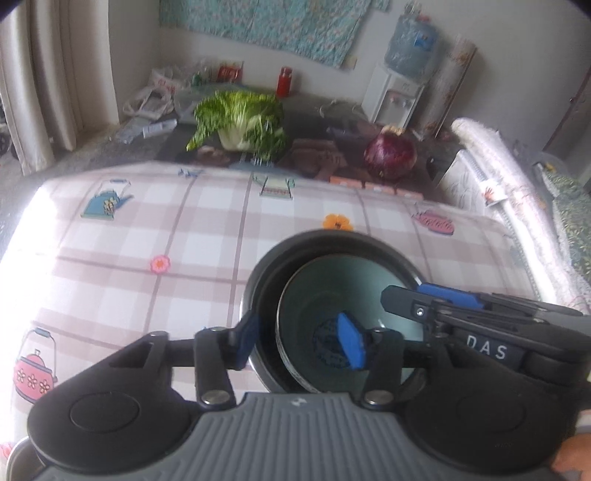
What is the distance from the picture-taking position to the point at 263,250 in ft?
0.921

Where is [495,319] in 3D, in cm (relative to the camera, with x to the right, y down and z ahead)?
(10.7, 3.6, 11.8)

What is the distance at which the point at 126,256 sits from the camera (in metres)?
0.244

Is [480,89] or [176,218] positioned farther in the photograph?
[480,89]

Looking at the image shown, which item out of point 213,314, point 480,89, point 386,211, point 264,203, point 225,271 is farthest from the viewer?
point 480,89

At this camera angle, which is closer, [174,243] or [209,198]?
[174,243]

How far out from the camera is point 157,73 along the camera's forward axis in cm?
120.5

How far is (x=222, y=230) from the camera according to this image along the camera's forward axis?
286mm

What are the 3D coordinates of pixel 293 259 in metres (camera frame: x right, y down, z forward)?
(-0.003, 0.005, 0.218)

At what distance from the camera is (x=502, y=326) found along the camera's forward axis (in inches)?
4.38

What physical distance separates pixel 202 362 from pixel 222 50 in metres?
1.903

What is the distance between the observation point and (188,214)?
0.291 meters

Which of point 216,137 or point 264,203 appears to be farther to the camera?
point 216,137

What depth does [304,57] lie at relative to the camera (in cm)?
145.2

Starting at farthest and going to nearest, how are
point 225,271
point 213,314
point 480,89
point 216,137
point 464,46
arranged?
point 480,89 → point 464,46 → point 216,137 → point 225,271 → point 213,314

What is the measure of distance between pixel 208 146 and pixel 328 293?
0.370m

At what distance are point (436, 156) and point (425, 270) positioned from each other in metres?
0.564

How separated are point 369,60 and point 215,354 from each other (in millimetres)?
1945

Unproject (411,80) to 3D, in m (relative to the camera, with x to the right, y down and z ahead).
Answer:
(0.692, -1.041, 1.339)

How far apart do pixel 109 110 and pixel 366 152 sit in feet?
4.658

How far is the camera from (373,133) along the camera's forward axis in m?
0.587

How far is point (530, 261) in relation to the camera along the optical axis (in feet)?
1.221

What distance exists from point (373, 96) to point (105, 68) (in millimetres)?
1591
